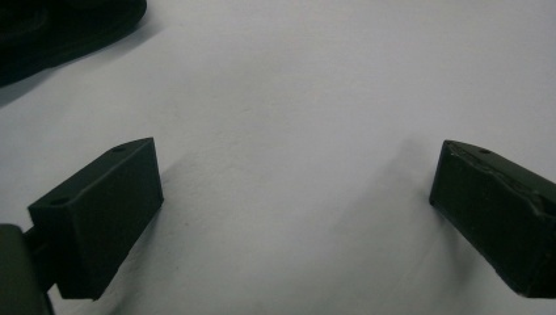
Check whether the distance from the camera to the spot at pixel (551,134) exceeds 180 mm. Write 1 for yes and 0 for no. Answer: 0
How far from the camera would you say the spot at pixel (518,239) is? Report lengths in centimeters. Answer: 5.9 cm
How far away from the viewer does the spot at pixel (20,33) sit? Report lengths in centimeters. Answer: 10.9 cm
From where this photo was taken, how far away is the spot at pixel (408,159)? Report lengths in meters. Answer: 0.106 m
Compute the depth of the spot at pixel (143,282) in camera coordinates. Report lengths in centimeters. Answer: 8.7 cm
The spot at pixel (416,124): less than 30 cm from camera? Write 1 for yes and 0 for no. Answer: 1
